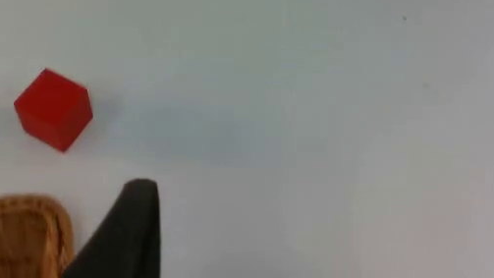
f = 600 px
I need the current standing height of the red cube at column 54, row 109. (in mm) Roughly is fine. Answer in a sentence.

Its top is 47 mm up.

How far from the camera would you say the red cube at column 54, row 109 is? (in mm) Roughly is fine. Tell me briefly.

530 mm or so.

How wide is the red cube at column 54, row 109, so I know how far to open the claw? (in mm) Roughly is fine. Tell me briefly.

Around 64 mm across.

